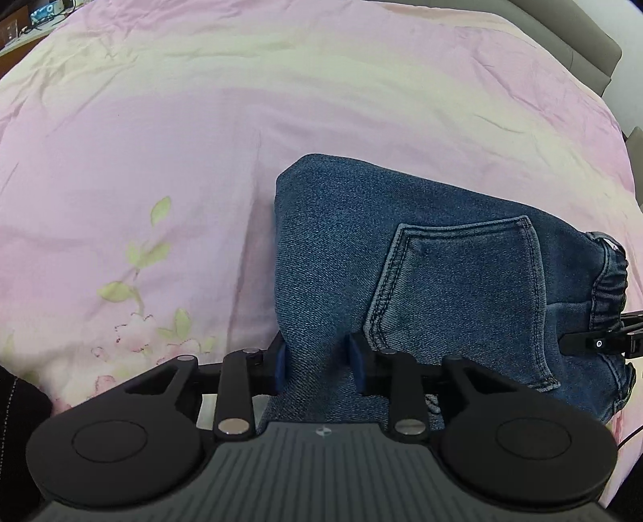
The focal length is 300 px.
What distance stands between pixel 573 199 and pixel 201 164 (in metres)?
0.538

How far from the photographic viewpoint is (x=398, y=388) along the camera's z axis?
0.254ft

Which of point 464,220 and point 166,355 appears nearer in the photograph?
point 166,355

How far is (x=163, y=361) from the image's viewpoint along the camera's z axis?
13.8 cm

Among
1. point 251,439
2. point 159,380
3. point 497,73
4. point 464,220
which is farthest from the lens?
point 497,73

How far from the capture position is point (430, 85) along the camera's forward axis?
367mm

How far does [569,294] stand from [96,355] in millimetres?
321

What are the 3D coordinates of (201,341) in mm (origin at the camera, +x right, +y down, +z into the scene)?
(-65, 40, 149)

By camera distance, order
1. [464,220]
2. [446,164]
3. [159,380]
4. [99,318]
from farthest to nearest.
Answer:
[446,164], [464,220], [99,318], [159,380]

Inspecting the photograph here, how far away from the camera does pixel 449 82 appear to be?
39.5cm

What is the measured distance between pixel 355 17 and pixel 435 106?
29.5cm

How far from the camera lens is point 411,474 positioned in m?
0.046

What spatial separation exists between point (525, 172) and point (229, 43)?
0.445 meters

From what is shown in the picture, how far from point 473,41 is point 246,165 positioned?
29.08 inches

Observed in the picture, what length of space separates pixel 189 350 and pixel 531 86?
33.99 inches

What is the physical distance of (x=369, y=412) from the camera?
13.1 cm

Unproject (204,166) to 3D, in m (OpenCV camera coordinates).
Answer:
(-0.089, -0.076, 0.204)

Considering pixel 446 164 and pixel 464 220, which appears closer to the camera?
pixel 464 220

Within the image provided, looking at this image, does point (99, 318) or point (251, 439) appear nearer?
point (251, 439)

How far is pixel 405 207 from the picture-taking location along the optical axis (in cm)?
16.5

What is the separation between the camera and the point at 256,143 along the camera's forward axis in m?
0.228

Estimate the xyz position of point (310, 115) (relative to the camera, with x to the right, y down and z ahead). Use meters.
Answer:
(-0.011, -0.146, 0.263)

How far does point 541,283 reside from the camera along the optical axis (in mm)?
164
